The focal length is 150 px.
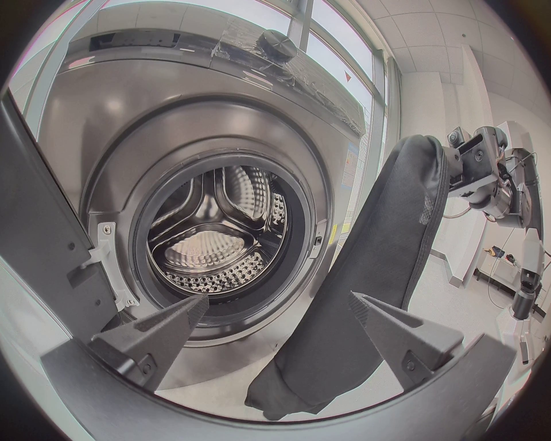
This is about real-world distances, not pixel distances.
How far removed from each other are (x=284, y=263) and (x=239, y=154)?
0.886 feet

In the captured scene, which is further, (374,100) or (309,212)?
(374,100)

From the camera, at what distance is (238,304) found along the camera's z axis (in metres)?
0.310

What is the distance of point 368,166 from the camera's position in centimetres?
166.0

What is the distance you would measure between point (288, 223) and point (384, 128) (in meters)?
2.225

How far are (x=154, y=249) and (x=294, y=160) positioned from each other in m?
0.479

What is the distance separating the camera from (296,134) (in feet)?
0.719

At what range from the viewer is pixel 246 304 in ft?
1.014

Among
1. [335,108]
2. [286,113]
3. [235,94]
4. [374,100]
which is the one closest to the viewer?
[235,94]

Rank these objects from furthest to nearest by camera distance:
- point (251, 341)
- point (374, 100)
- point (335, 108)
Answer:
1. point (374, 100)
2. point (251, 341)
3. point (335, 108)

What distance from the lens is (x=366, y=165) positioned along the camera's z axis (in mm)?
1660

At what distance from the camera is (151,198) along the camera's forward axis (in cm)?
13.6

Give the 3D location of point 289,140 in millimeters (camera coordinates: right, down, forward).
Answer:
(23, -126, 219)

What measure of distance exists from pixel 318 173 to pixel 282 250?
8.10 inches

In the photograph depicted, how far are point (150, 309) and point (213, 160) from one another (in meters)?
0.240

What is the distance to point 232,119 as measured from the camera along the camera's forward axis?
163 millimetres

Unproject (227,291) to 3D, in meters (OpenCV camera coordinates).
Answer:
(-0.116, 0.176, 0.335)

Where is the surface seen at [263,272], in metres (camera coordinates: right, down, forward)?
(-0.029, 0.137, 0.376)

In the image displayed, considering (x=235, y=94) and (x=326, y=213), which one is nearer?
(x=235, y=94)

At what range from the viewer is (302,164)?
25.0 cm

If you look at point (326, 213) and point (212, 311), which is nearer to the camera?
point (212, 311)

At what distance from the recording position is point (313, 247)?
350mm

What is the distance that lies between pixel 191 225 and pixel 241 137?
36.0cm
